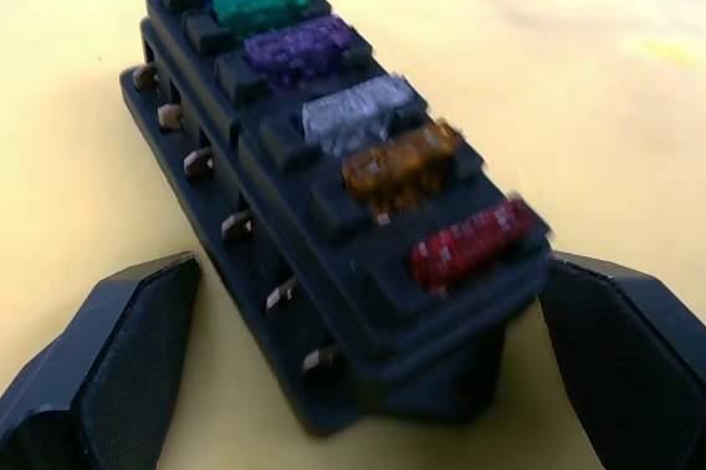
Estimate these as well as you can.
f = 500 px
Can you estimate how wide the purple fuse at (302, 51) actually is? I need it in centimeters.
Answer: 1.1 cm.
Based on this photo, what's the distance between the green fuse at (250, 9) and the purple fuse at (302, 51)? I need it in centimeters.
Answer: 1.6 cm.
